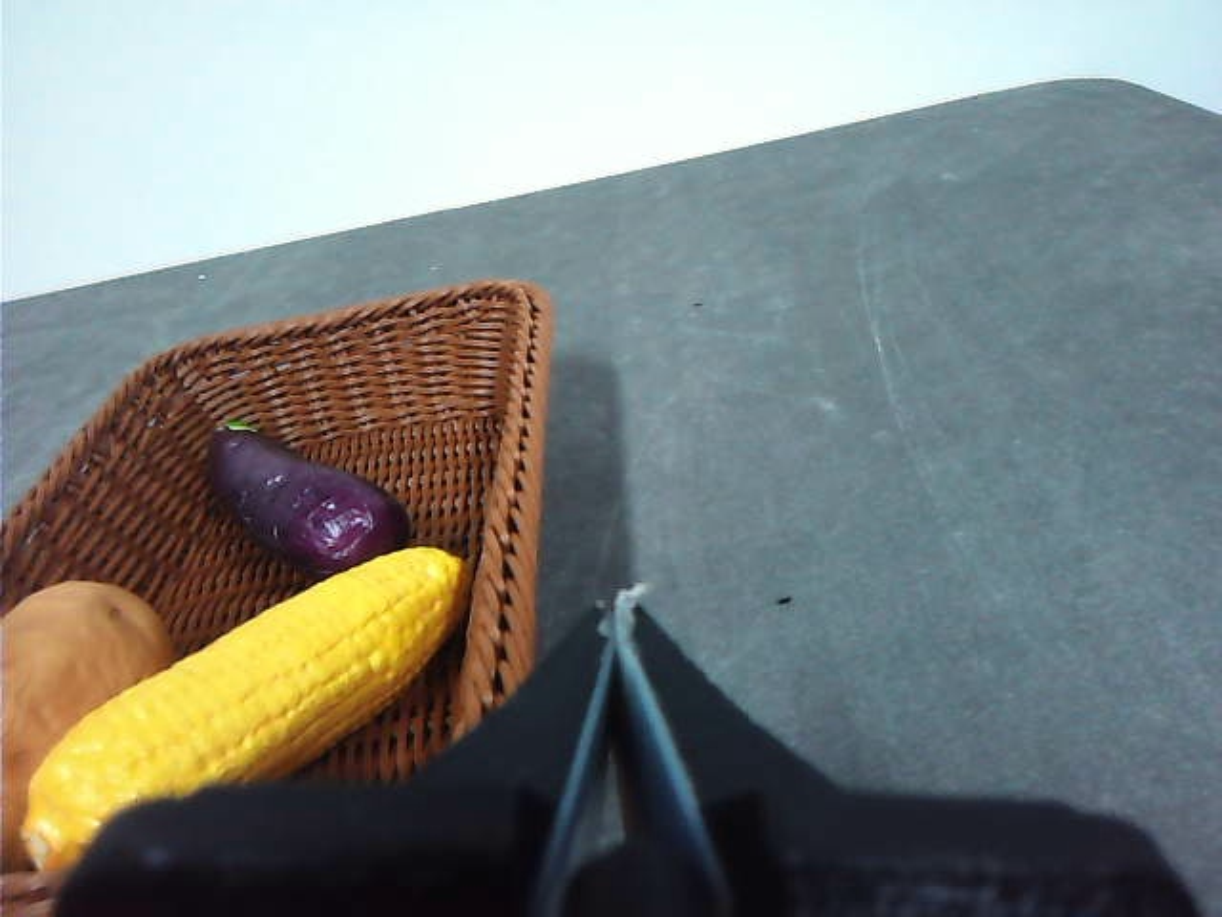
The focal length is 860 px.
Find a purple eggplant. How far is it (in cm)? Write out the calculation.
Pixel: (308, 505)
Edge pixels: (278, 555), (321, 465)
Apparent size = sqrt((321 - 278)^2 + (555 - 465)^2) = 100 px
Physical size: about 3.4 cm
Distance = focal length * physical size / apparent size = 860 * 3.4 / 100 = 29.2 cm
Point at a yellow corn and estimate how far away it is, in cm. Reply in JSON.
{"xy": [239, 698], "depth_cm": 21.3}
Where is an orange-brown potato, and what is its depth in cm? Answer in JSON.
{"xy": [58, 660], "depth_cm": 22.5}
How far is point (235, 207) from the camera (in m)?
0.71
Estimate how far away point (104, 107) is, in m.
0.66
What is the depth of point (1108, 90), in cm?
66.3
